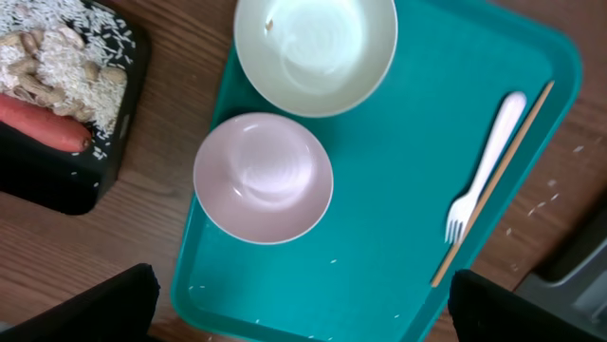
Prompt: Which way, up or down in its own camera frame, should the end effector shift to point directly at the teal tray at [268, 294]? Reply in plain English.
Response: Nudge it down.

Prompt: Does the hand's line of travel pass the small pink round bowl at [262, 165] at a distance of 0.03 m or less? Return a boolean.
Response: False

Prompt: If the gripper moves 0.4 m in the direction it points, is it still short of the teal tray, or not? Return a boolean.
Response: False

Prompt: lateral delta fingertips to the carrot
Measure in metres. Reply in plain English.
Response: Best guess: 0.217 m left.

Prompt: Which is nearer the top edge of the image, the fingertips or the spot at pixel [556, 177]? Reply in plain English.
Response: The spot at pixel [556, 177] is closer to the top edge than the fingertips.

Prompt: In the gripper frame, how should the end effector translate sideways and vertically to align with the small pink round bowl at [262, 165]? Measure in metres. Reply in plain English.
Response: Move the gripper 0.041 m left and 0.057 m down.

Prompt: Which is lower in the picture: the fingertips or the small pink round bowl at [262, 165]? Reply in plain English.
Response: In the picture, the fingertips appear lower than the small pink round bowl at [262, 165].

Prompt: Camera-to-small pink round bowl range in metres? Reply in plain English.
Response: Depth: 0.304 m.

